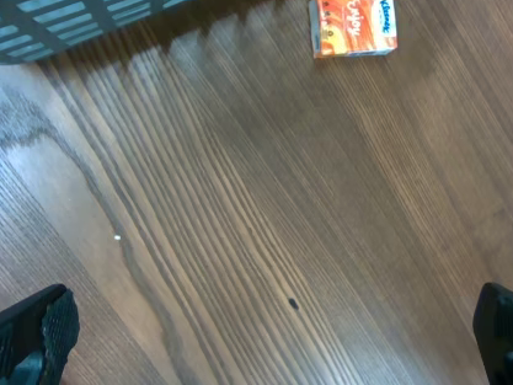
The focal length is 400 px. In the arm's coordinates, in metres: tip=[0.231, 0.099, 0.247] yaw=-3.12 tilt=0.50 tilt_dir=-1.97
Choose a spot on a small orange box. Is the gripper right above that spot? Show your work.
Small orange box: at (353, 16)
Spot straight below the gripper: (208, 202)
Error right in the image ≈ 0.121 m
Error up in the image ≈ 0.163 m
Image right, in the arm's axes = (cos(yaw), sin(yaw)) = (cos(-3.12), sin(-3.12)) = (-1.000, -0.022)
Image up, in the arm's axes = (-sin(yaw), cos(yaw)) = (0.022, -1.000)
Move = error right × image right + error up × image up = 0.121 × (-1.000, -0.022) + 0.163 × (0.022, -1.000) = (-0.117, -0.166) m
Target = tip + move = (0.231, 0.099) + (-0.117, -0.166) = (0.114, -0.067) m
Length of the move = √((-0.117)² + (-0.166)²) = 0.203 m
Lined up (within 0.02 m)? 0.203 ≥ 0.02, so no
